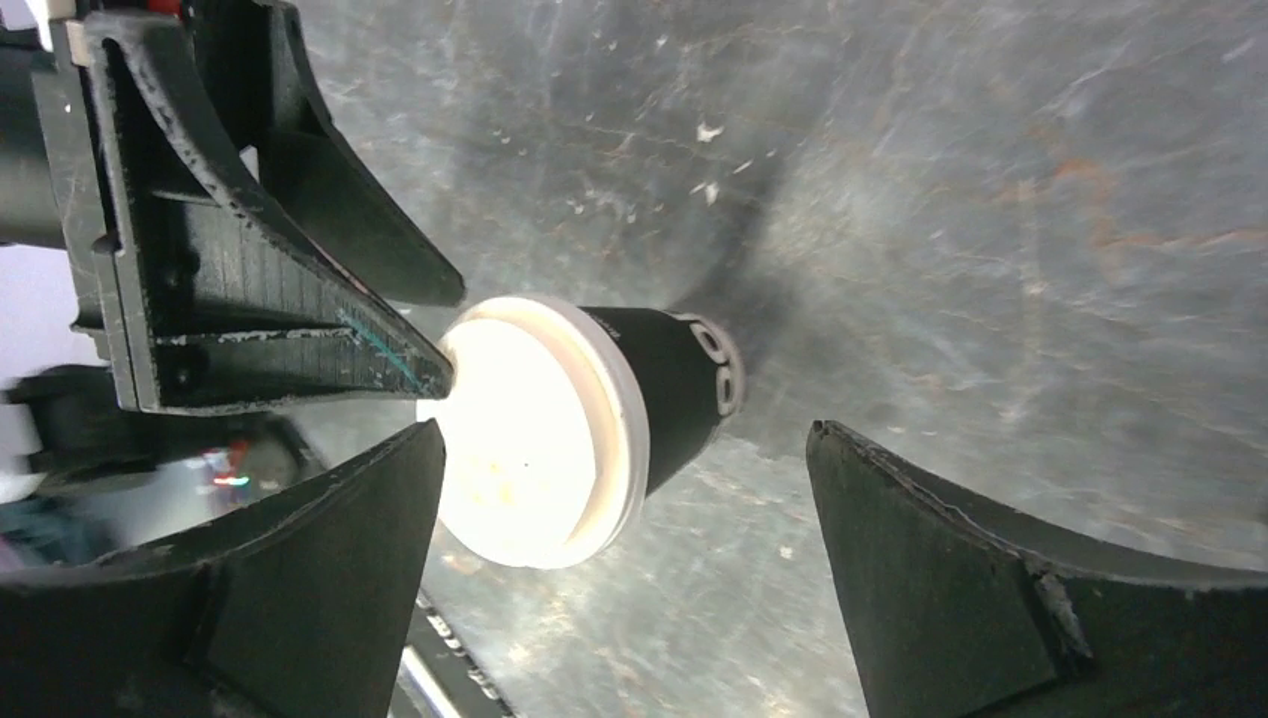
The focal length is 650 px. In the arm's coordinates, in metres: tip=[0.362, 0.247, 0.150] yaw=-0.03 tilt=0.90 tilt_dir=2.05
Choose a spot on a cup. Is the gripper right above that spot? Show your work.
Cup: pixel (595, 395)
Where the gripper would land: (800, 363)
Gap right in the image ≈ -0.026 m
Gap up in the image ≈ 0.002 m
Image right, in the arm's axes = (cos(yaw), sin(yaw)) = (cos(-0.03), sin(-0.03)) = (1.000, -0.030)
Image up, in the arm's axes = (-sin(yaw), cos(yaw)) = (0.030, 1.000)
Move = gap right × image right + gap up × image up = -0.026 × (1.000, -0.030) + 0.002 × (0.030, 1.000) = (-0.026, 0.003) m
New position = tip + move = (0.362, 0.247) + (-0.026, 0.003) = (0.336, 0.250) m
Length of the move = √((-0.026)² + 0.003²) = 0.026 m
Lined up (within 0.02 m)? 0.026 ≥ 0.02, so no
